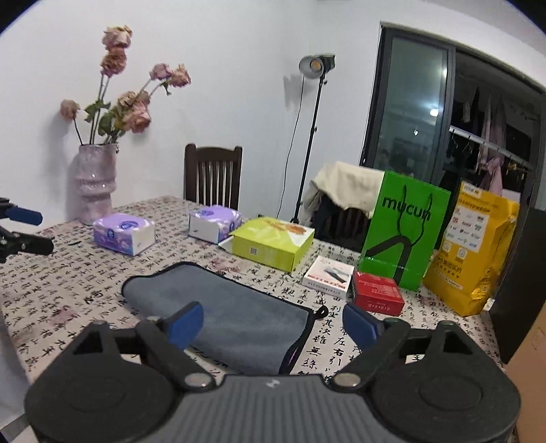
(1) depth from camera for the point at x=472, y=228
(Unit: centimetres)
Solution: around 47.5cm
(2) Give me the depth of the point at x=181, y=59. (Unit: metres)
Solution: around 0.797m
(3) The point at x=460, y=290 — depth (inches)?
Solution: around 19.8in
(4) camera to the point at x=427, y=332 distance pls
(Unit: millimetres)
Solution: around 82mm
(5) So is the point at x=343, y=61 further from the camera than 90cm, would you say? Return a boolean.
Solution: true
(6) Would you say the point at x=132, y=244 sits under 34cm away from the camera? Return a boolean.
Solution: false
